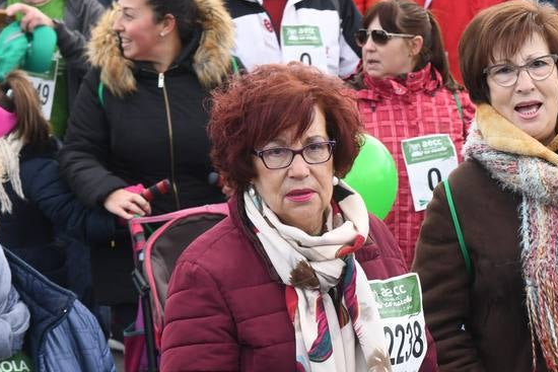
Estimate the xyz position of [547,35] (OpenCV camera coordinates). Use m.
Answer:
(0.65, -0.36, 4.17)

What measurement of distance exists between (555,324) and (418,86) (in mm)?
2487

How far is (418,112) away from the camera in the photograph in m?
6.31

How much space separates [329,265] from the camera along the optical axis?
3.62 metres

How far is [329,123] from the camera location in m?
3.76

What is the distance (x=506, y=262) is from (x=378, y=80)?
238cm

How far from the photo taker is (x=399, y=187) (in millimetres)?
6194

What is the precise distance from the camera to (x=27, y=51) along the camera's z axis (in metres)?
7.15

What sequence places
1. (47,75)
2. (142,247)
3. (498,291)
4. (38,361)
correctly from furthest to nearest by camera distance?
(47,75) > (142,247) > (498,291) > (38,361)

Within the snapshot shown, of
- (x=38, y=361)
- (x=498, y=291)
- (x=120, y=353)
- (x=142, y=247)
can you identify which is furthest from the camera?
(x=120, y=353)

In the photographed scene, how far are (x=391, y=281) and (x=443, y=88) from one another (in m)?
2.78

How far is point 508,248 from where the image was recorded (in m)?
4.06

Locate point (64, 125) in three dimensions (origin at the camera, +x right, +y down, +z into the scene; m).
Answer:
(-0.88, -0.25, 7.14)

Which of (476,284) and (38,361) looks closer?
(38,361)

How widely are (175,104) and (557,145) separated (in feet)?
7.18

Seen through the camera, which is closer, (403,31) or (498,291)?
(498,291)

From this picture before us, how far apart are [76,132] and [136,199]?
0.42 metres

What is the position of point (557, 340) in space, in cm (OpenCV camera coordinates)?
(65, 36, 397)

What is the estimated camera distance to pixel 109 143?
6.17 m

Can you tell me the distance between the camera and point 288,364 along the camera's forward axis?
3.57m

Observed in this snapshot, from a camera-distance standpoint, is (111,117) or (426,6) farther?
(426,6)

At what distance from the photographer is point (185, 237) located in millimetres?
5323

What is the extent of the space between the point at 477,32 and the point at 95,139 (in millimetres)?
2235
